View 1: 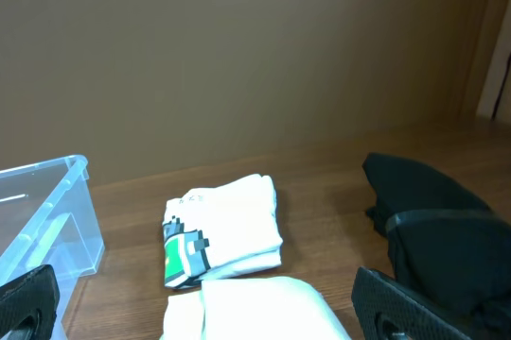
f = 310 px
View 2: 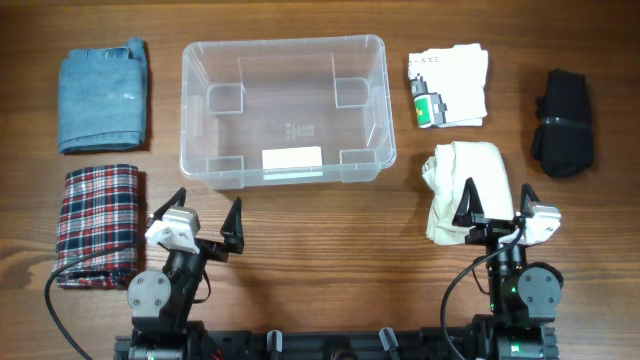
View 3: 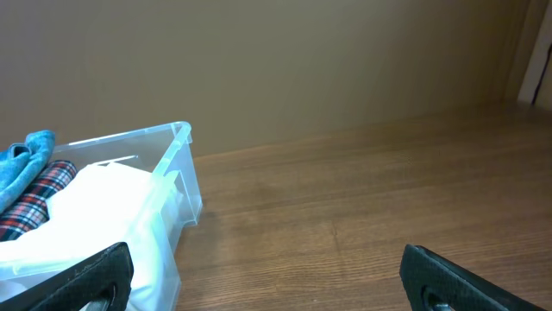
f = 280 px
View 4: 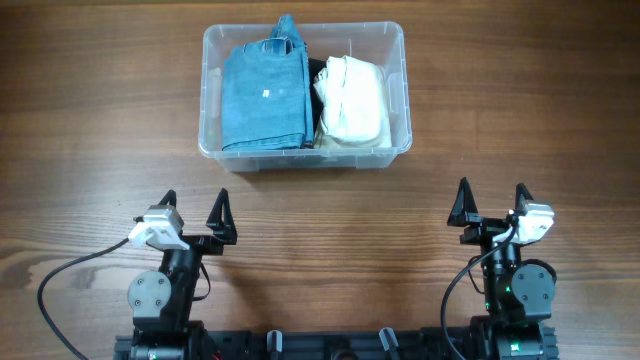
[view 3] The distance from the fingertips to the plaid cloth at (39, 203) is 37 cm.
